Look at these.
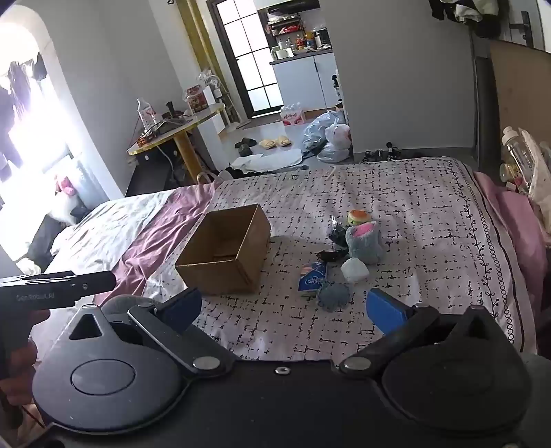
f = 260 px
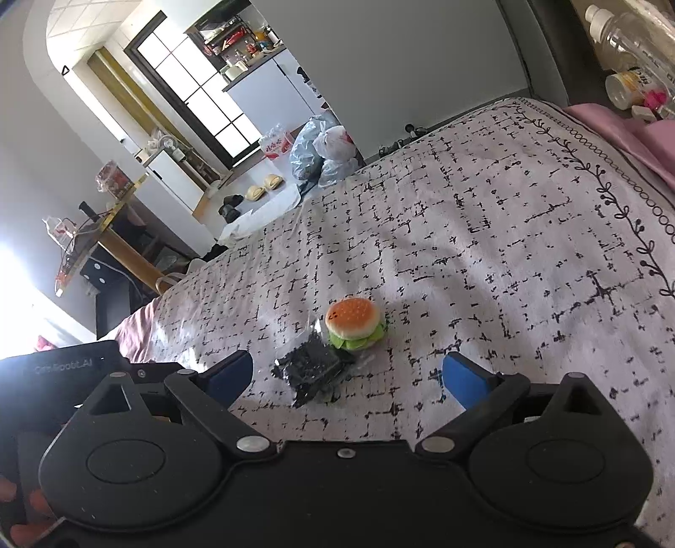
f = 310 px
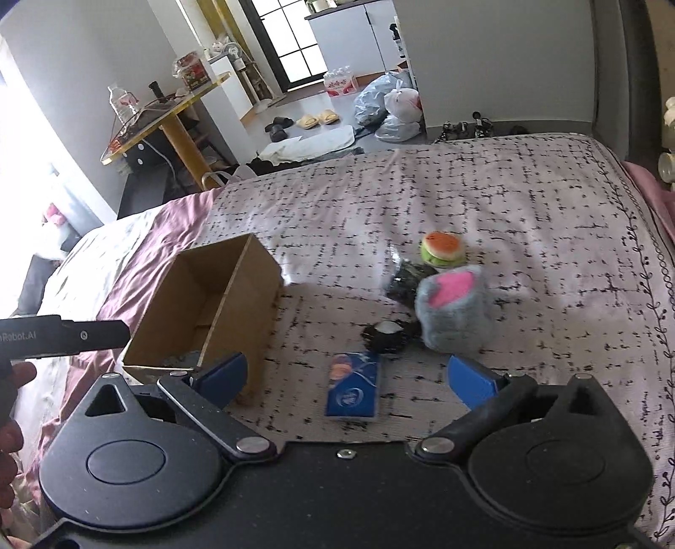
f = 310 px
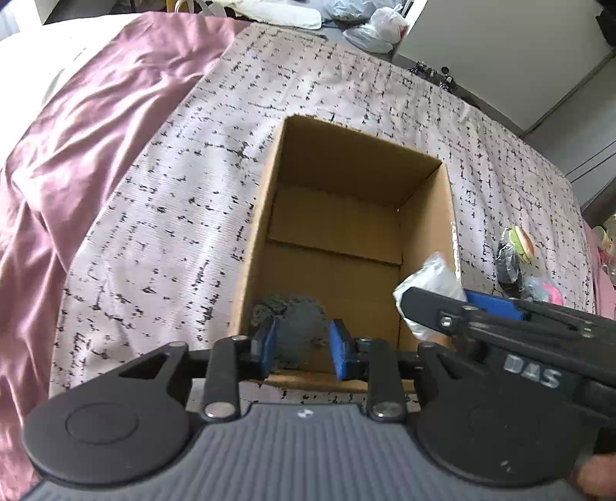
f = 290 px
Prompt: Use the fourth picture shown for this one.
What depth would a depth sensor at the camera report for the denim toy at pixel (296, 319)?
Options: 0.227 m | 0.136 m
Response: 0.227 m

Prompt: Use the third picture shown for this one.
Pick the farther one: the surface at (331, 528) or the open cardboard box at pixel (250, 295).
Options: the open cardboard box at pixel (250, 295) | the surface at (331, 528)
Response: the open cardboard box at pixel (250, 295)

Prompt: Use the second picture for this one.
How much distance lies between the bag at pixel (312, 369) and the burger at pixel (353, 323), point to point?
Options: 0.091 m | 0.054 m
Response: 0.054 m

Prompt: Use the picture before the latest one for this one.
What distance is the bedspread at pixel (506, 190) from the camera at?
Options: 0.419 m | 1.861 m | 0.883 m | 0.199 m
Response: 0.419 m

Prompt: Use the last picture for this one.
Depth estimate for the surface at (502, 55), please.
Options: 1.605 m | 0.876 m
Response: 0.876 m

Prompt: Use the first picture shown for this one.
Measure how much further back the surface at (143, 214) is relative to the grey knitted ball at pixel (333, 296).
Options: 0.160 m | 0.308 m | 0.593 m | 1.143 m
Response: 0.593 m

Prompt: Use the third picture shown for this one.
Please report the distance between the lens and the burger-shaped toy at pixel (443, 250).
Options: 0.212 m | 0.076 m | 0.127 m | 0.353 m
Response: 0.353 m

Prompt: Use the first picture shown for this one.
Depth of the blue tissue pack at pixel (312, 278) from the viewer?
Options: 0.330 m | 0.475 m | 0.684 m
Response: 0.475 m

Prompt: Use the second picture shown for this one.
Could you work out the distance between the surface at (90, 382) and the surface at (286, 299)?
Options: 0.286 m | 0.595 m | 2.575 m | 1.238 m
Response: 0.286 m

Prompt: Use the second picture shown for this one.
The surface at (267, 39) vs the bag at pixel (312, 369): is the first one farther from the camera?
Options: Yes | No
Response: Yes

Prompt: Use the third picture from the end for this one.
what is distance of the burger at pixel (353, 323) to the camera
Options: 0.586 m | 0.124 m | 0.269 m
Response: 0.269 m

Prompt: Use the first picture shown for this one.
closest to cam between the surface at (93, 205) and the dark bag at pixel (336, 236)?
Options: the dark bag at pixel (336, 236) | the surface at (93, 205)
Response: the dark bag at pixel (336, 236)

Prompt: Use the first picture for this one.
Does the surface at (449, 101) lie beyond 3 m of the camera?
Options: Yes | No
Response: No

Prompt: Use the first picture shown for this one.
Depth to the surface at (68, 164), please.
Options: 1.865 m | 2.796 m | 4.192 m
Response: 1.865 m

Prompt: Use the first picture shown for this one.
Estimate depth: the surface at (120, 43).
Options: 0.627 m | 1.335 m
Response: 1.335 m

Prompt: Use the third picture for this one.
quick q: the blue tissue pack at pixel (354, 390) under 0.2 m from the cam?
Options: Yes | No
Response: No

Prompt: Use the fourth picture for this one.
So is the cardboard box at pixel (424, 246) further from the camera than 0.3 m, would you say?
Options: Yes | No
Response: No

